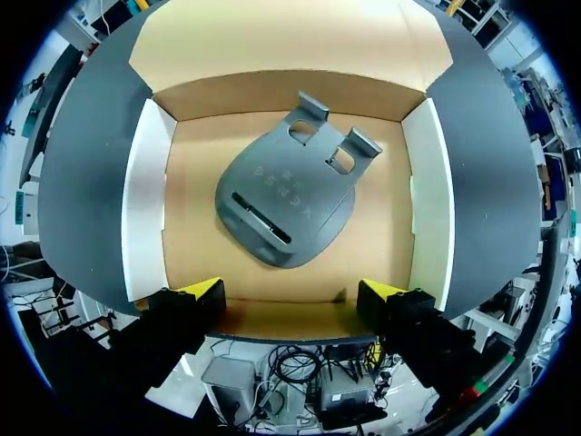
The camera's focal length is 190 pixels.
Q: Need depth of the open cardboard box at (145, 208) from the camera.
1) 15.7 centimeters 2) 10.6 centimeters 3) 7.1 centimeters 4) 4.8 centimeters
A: 2)
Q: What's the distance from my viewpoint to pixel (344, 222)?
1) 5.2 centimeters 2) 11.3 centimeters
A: 2)
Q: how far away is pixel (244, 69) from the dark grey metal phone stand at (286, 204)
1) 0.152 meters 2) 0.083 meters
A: 2)
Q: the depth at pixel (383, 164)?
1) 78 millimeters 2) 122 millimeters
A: 2)
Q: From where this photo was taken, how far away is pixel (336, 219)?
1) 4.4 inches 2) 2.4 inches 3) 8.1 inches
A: 1)
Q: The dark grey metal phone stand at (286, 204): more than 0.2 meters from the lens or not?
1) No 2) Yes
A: 1)
